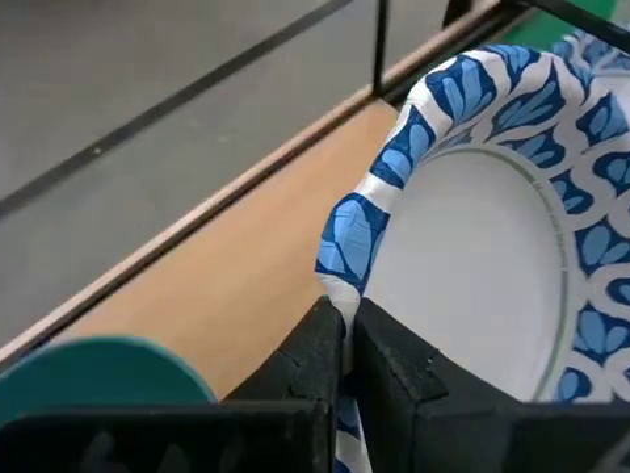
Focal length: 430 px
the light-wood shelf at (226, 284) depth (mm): 306
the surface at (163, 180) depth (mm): 1369
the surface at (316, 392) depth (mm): 61
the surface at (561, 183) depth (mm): 167
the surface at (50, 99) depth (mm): 1593
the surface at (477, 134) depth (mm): 142
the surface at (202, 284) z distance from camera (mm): 308
